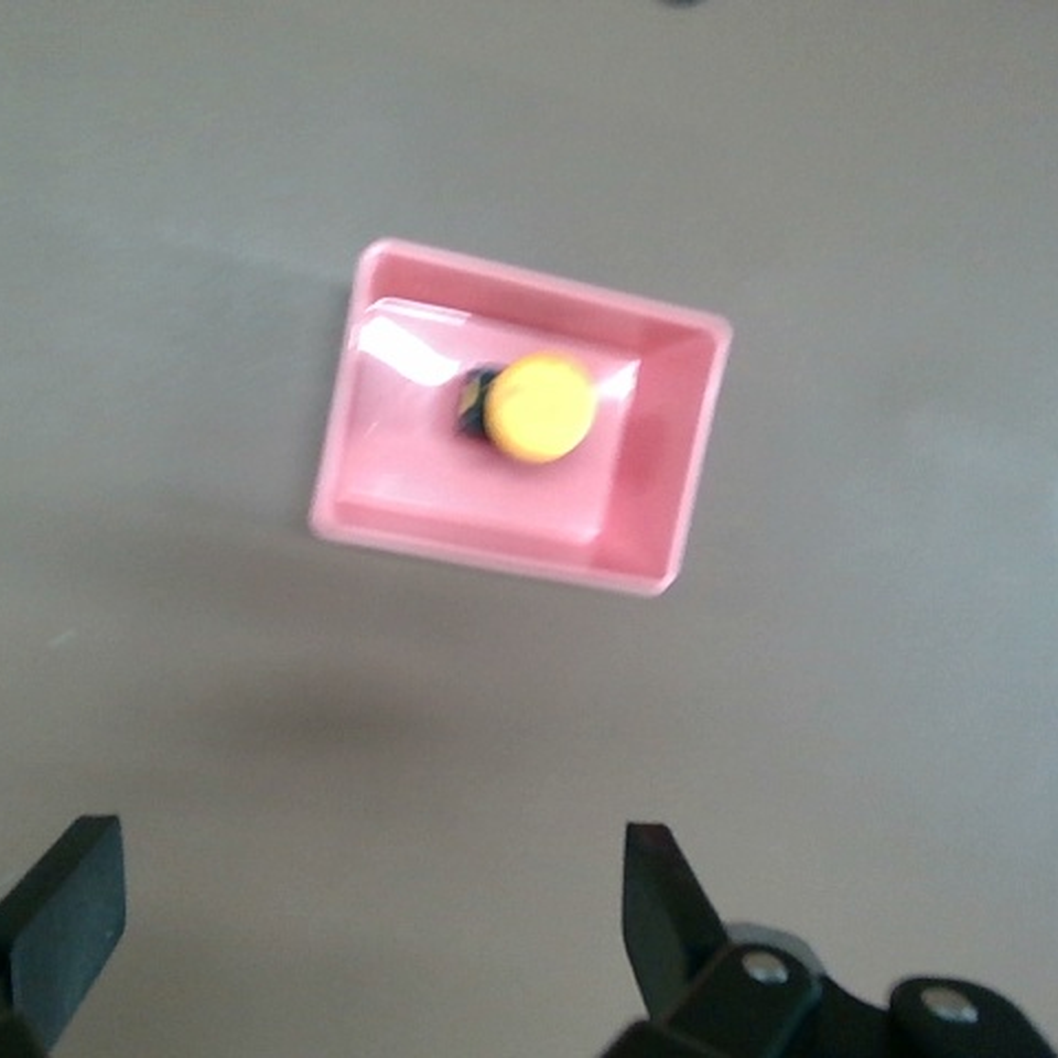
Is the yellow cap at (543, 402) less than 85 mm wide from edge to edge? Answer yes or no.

Yes

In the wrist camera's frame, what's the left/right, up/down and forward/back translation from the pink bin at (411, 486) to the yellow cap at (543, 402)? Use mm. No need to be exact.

50 right, 26 up and 78 back

